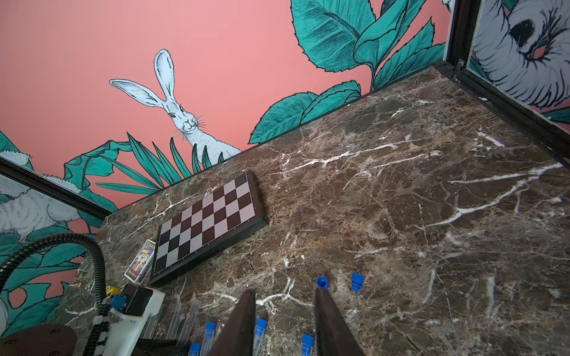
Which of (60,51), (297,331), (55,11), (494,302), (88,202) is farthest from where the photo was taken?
(88,202)

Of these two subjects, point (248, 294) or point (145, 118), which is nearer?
point (248, 294)

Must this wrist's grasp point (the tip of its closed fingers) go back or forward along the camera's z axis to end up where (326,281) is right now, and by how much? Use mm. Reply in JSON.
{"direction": "forward", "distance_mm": 191}

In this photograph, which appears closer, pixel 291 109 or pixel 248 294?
pixel 248 294

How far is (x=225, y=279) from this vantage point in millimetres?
376

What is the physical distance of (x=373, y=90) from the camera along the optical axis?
20.12 inches

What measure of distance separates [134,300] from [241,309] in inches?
10.55

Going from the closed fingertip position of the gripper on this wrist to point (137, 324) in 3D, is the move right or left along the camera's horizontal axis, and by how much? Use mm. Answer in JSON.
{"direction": "left", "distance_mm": 181}

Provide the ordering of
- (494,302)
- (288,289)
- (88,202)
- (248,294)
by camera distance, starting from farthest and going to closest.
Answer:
(88,202) → (288,289) → (494,302) → (248,294)

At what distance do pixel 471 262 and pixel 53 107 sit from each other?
2.876ft

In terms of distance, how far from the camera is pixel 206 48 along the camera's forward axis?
1.406ft

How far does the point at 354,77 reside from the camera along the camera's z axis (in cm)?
48.5

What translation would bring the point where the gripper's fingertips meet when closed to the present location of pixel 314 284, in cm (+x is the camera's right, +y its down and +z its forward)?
(4.9, 9.5, 21.0)

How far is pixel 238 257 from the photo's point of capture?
1.281 ft

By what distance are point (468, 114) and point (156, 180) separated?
83.2 centimetres

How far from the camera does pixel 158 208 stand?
2.028ft

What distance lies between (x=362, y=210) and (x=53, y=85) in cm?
72.3

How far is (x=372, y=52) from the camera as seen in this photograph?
44.9cm

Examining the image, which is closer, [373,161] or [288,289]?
[288,289]

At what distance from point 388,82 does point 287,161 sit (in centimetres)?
31.5

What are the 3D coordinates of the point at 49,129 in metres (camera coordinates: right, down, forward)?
(-0.620, -0.134, 0.530)

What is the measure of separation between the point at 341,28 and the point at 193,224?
510mm

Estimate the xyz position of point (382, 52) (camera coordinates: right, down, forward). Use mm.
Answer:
(228, -276, 451)

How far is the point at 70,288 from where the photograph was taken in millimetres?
585

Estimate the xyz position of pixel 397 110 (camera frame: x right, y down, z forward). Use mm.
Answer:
(245, -143, 422)

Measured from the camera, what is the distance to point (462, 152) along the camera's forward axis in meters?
0.318

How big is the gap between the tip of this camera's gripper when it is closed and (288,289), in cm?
24.7
